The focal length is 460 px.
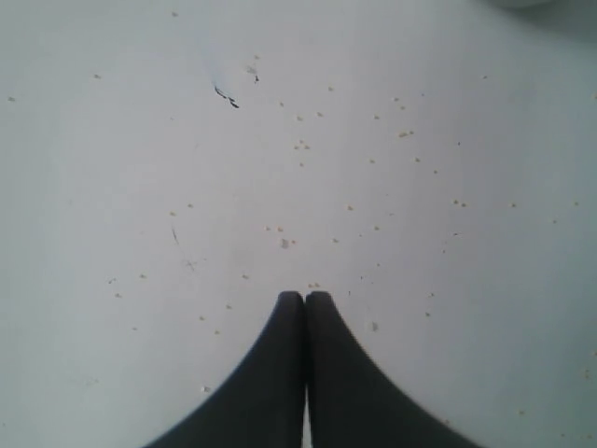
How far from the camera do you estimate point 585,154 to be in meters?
0.234

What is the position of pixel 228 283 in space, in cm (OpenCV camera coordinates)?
(-3.3, 3.8, 22.0)

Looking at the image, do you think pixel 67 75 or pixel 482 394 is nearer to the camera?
pixel 67 75

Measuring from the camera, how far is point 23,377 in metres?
0.213

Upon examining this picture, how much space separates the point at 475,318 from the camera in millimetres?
232

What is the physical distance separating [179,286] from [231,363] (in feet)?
0.147

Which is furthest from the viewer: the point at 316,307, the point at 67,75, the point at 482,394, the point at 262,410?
the point at 482,394

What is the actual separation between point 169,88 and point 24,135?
6.8 centimetres

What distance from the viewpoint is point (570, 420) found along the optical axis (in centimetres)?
23.8

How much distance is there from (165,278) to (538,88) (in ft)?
0.671

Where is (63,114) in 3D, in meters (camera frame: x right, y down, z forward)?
(-0.106, -0.041, 0.211)

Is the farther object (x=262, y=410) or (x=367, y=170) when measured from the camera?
(x=367, y=170)

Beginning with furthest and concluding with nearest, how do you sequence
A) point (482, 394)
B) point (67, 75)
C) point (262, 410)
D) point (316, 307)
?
point (482, 394) → point (67, 75) → point (316, 307) → point (262, 410)

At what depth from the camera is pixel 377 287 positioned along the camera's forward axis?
22.7 centimetres

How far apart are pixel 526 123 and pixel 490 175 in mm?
31

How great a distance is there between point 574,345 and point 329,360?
211 mm

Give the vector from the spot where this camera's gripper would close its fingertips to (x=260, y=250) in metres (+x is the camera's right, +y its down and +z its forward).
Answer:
(-0.019, -0.009, 0.101)

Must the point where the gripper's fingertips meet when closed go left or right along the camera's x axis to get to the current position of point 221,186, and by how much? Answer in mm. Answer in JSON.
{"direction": "left", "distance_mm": 38}

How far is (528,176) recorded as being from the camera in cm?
23.2

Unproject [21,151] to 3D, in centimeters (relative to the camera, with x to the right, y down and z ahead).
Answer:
(-12.5, -2.3, 21.0)

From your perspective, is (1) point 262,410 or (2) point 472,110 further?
(2) point 472,110

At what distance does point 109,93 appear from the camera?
0.213 m

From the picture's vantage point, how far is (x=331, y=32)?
0.724ft

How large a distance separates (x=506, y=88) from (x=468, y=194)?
56mm

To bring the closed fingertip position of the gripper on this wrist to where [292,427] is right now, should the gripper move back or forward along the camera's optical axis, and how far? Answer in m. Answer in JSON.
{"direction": "back", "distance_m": 0.056}

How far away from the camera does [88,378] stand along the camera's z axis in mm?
215

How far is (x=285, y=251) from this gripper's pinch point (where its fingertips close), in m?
0.103
